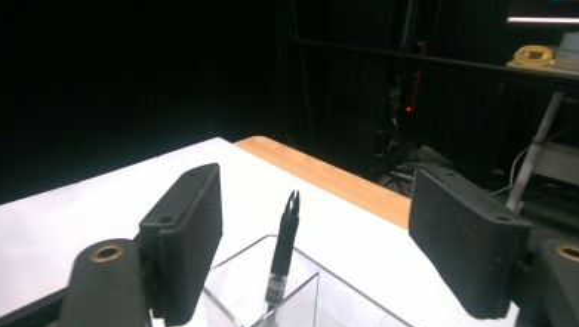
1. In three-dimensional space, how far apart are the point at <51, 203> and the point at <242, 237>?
Just about 265mm.
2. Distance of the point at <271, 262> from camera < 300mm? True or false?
true
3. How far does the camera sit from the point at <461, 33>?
About 1687mm from the camera.
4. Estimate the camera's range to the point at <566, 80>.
I'd say 818mm.
